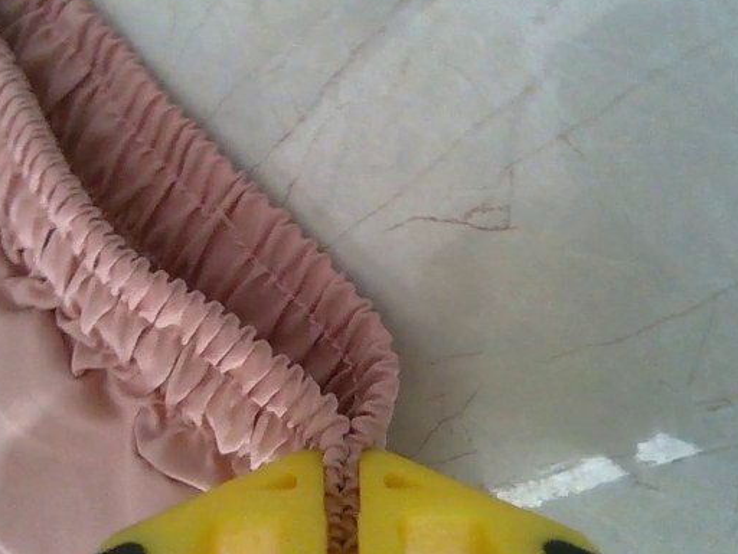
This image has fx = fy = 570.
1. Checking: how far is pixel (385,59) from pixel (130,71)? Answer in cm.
approx. 5.3 centimeters
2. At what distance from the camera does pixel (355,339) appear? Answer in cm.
approx. 10.4 centimeters
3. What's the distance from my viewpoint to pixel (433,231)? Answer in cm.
approx. 9.7 centimeters
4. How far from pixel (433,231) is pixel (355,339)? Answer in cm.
approx. 2.5 centimeters
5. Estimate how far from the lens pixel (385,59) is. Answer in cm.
approx. 9.2 centimeters
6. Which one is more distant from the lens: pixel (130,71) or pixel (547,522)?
pixel (130,71)
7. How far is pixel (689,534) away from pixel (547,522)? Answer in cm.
approx. 4.3 centimeters
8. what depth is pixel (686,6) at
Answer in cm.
approx. 7.5 centimeters
